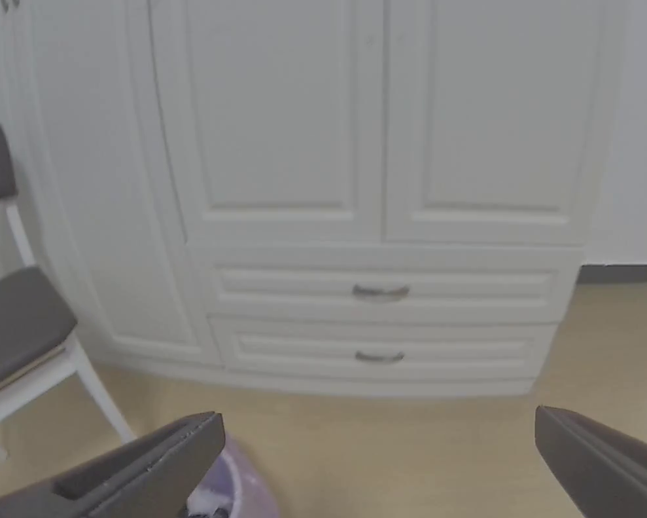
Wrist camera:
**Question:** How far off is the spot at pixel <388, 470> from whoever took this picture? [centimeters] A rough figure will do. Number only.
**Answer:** 66

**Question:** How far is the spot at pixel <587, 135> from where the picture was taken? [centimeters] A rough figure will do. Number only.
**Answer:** 44

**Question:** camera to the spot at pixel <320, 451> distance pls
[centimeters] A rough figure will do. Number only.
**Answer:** 72

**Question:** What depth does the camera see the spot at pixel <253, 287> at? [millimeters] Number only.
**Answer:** 710

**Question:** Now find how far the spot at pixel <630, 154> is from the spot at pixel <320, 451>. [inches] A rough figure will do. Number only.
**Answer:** 53

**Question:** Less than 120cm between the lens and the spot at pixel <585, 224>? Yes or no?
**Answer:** yes

